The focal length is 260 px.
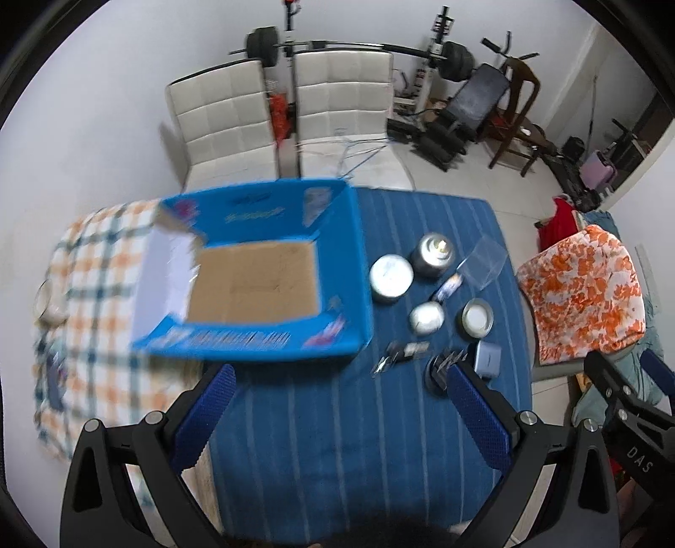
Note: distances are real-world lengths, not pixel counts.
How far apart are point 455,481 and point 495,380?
199 millimetres

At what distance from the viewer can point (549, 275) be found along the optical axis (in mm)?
657

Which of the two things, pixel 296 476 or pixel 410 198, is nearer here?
pixel 296 476

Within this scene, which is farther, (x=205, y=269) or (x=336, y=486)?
(x=205, y=269)

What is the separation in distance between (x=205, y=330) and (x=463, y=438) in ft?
1.54

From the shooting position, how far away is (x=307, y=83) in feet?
2.56

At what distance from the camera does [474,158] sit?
66.75 inches

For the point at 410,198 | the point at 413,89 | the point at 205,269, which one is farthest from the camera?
the point at 413,89

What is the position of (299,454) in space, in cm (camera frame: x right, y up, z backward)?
(-6.3, -26.2, -33.9)

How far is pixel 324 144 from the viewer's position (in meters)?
1.01

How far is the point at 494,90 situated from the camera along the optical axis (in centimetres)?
116.3

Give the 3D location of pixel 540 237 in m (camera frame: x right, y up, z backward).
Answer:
(1.437, 0.351, -1.422)

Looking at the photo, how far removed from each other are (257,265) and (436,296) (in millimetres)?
325

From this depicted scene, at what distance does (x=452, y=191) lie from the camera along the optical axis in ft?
5.00

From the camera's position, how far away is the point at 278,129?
56.99 inches

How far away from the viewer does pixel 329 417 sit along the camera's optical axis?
14.34 inches

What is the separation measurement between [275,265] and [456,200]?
0.42m

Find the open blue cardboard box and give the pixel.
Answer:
(253, 270)
